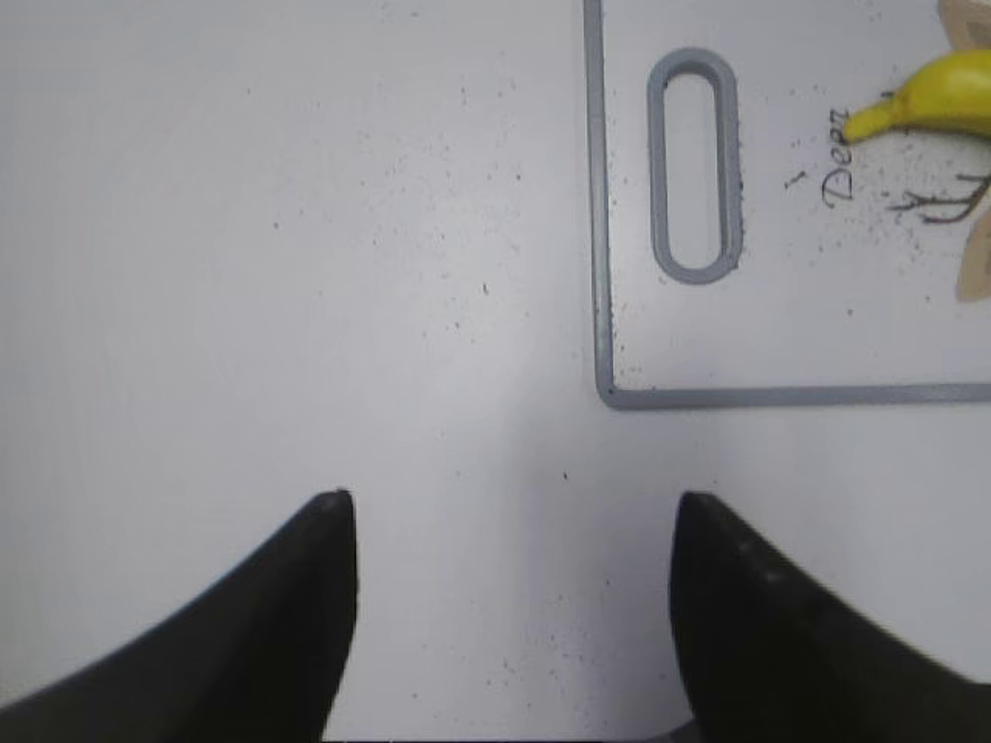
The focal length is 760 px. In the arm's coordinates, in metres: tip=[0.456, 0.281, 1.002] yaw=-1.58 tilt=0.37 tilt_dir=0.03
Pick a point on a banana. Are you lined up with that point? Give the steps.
Banana: pixel (948, 96)
Spot straight below the gripper: (513, 425)
Offset right in the picture: about 0.182 m
Offset up in the picture: about 0.144 m
Picture right, in the arm's axes = (cos(yaw), sin(yaw)) = (cos(-1.58), sin(-1.58)) = (-0.009, -1.000)
Picture up, in the arm's axes = (-sin(yaw), cos(yaw)) = (1.000, -0.009)
Move = offset right * picture right + offset up * picture up = 0.182 * (-0.009, -1.000) + 0.144 * (1.000, -0.009) = (0.142, -0.183) m
Goal = tip + move = (0.456, 0.281) + (0.142, -0.183) = (0.598, 0.098) m
Length of the move = sqrt(0.142^2 + (-0.183)^2) = 0.232 m
Lined up (within 0.02 m)? 0.232 >= 0.02, so no
